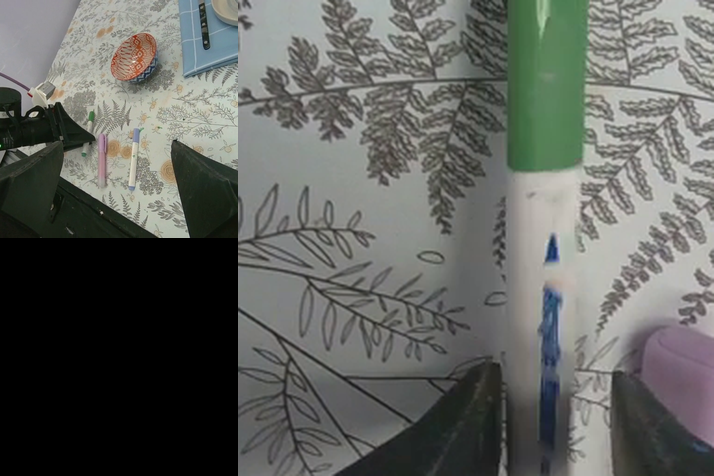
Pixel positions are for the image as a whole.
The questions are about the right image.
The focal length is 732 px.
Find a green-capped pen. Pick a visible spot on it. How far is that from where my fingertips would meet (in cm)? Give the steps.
Where the fingertips would meet: pixel (553, 387), depth ≈ 14.9 cm
Green-capped pen: pixel (536, 274), depth ≈ 12.0 cm
Forward = object depth - fingertip depth = 12.0 - 14.9 = -2.9 cm
Right of the fingertips ≈ -0.3 cm
Down from the fingertips ≈ -2.2 cm
Straight-line distance = √(forward² + right² + down²) = √((-2.9)² + (-0.3)² + (-2.2)²) = 3.7 cm
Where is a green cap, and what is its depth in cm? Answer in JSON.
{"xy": [547, 66], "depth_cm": 10.7}
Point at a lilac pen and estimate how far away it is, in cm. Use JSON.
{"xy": [687, 387], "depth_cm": 15.5}
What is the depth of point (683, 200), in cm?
15.0
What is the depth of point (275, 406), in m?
0.133
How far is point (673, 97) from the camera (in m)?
0.137
